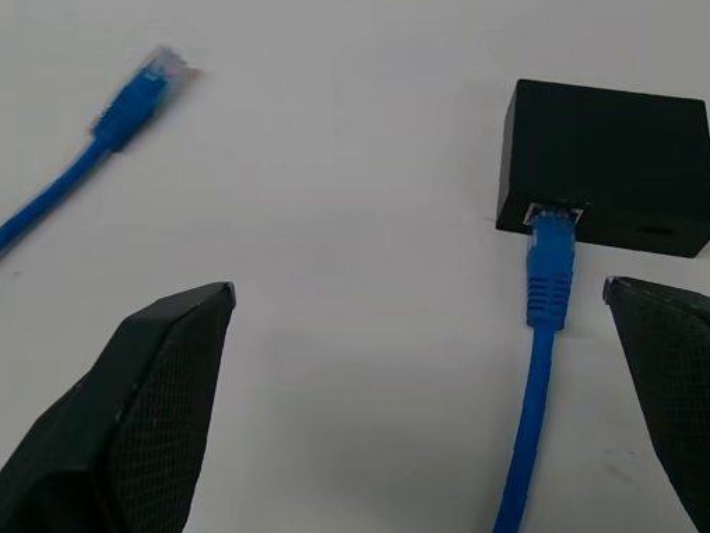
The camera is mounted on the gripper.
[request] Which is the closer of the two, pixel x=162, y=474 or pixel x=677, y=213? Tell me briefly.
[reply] I'd say pixel x=162, y=474.
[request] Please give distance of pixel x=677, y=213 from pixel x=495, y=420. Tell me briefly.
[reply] Somewhere around 6.8 centimetres.
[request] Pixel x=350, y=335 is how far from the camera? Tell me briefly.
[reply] Pixel x=350, y=335 sits about 13.7 centimetres away.
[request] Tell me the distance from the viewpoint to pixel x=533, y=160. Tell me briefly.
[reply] Roughly 14.2 centimetres.
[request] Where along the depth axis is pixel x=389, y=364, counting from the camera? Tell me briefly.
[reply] Its depth is about 13.3 centimetres.
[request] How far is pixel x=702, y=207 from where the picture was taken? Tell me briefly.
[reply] Estimated at 13.5 centimetres.
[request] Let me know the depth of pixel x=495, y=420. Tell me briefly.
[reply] That's 12.6 centimetres.
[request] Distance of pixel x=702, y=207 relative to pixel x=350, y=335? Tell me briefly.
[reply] Straight line: 9.4 centimetres.
